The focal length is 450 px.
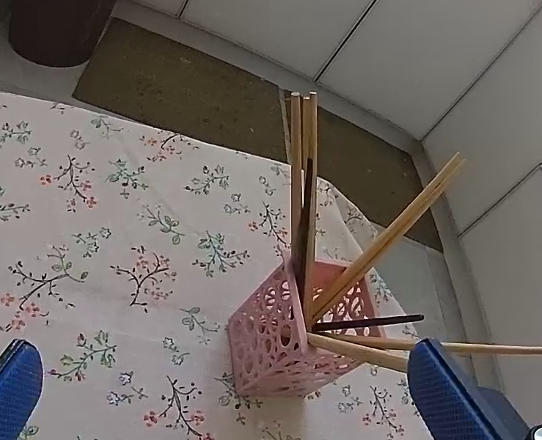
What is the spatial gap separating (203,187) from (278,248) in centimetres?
9.5

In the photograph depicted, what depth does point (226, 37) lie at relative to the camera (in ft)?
3.582

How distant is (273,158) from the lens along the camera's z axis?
1.020 m

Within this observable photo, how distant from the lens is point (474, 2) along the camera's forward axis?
99.9cm

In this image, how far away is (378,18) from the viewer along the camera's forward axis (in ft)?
3.442

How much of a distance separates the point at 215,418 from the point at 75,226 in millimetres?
187

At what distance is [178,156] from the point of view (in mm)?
443

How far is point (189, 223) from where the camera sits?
0.407 metres

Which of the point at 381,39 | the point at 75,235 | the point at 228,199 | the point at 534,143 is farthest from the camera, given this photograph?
the point at 381,39

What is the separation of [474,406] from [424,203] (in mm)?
256

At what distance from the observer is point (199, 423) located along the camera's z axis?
30.2 centimetres

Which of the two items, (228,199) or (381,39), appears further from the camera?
(381,39)

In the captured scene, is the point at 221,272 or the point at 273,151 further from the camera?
the point at 273,151

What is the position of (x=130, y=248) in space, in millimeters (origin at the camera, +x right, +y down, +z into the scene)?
(-115, 24, 359)

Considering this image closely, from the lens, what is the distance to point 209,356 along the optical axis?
34.3 centimetres

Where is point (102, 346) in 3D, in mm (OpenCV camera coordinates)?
(-119, 91, 298)

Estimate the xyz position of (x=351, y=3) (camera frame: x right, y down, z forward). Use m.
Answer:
(0.209, -0.533, 1.021)

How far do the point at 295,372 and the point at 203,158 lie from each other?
0.798 feet

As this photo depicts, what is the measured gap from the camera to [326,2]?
1.020 meters

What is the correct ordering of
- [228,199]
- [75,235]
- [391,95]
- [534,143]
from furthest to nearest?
[391,95] → [534,143] → [228,199] → [75,235]

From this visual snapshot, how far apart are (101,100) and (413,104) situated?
86.7cm

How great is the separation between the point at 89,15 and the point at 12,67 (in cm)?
18.8

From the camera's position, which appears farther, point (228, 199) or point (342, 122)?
point (342, 122)
